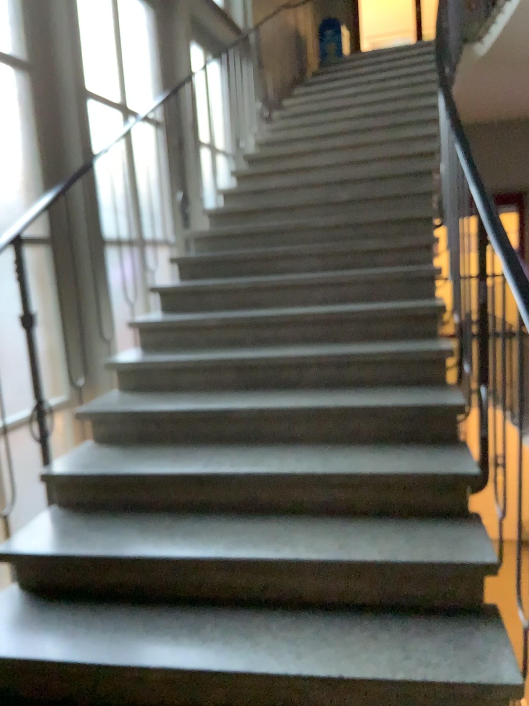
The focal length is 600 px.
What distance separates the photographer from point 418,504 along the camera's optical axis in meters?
2.05

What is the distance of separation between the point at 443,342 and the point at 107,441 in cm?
152

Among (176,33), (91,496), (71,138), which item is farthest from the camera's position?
(176,33)

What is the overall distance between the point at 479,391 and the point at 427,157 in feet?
8.05

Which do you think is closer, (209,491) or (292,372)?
(209,491)

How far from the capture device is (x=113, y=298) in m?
3.29

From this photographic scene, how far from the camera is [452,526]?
6.35ft

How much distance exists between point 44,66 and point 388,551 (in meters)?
2.90

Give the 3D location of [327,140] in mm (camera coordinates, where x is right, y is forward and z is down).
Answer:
(533, 4949, -1686)

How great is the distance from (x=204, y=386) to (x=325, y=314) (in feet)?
2.39

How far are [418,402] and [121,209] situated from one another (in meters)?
2.05

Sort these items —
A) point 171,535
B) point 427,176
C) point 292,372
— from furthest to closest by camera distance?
point 427,176
point 292,372
point 171,535

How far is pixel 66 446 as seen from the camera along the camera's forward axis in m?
2.82

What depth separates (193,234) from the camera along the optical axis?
4.15 m

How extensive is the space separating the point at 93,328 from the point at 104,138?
1.11 m

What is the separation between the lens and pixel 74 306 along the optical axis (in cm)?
320

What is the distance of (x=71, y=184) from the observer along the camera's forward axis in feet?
10.2

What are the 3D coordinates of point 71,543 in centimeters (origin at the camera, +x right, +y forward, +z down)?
(-65, 203, 67)

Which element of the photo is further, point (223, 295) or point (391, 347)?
point (223, 295)

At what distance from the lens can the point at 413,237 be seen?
3.32 m

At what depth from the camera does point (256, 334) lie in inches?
118

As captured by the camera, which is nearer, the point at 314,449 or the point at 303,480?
the point at 303,480

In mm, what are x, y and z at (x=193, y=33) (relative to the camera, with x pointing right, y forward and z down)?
(-553, 4711, -2449)
